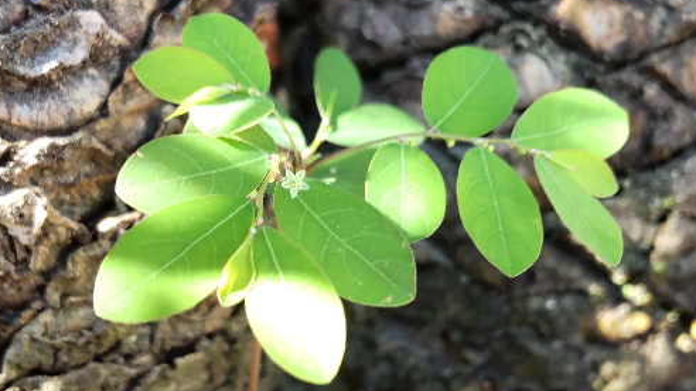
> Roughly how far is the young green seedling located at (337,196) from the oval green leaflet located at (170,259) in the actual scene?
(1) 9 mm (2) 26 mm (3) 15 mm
2
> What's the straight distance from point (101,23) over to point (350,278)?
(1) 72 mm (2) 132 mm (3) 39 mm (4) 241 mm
1
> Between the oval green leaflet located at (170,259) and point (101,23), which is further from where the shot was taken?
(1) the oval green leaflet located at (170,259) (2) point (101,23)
2
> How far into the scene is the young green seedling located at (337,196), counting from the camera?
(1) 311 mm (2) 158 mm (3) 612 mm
2
